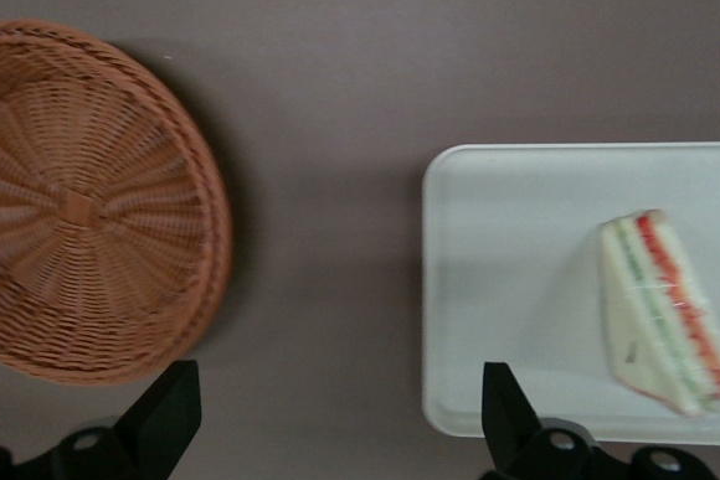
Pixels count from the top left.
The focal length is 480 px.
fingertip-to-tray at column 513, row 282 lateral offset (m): right: 0.126
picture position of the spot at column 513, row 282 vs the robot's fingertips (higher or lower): higher
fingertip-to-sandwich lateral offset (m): right: 0.217
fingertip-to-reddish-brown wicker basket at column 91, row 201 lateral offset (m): left: 0.235
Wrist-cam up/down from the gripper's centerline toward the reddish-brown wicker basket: up
